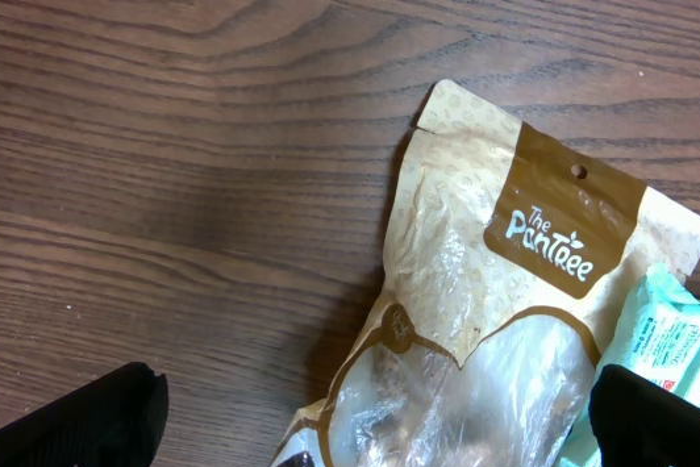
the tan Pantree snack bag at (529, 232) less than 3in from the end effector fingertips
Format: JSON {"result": false}
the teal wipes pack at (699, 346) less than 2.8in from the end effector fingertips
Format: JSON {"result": false}
